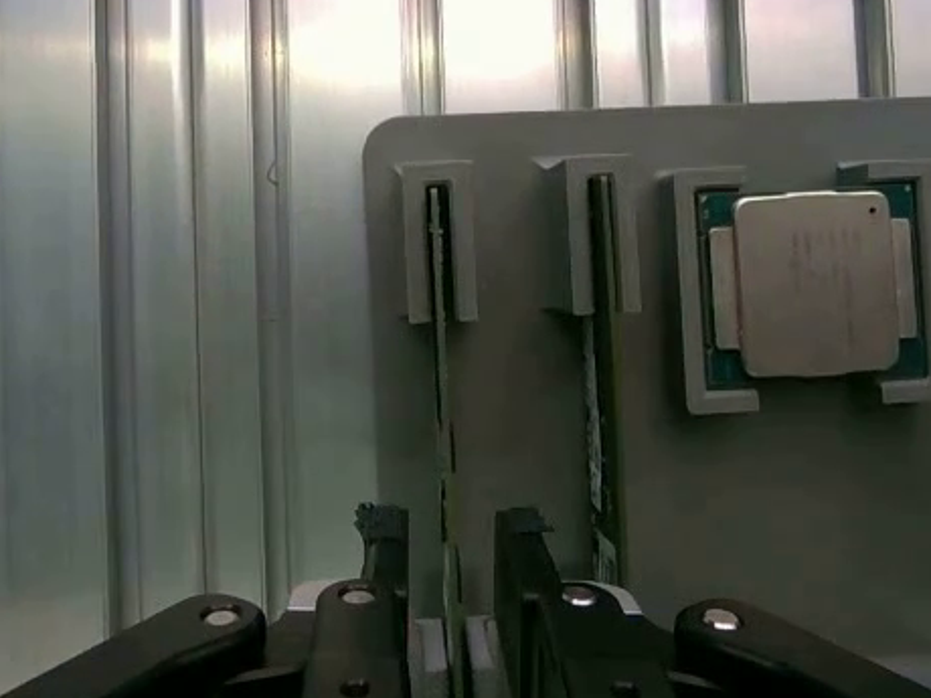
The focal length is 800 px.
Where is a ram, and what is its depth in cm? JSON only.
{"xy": [442, 387], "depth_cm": 17.5}
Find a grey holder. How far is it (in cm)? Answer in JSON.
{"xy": [780, 529], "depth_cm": 19.6}
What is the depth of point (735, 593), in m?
0.20
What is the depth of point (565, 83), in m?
0.21
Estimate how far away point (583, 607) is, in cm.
10.5
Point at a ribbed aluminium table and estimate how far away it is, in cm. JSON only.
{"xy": [71, 306], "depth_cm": 19.9}
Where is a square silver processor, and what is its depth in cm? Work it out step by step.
Position in the image: (814, 282)
Opposite edges: (810, 193), (822, 375)
Apparent size = sqrt((822 - 810)^2 + (375 - 193)^2) = 182 px
Physical size ≈ 4.3 cm
Distance from the camera = focal length * physical size / apparent size = 800 * 4.3 / 182 = 18.9 cm
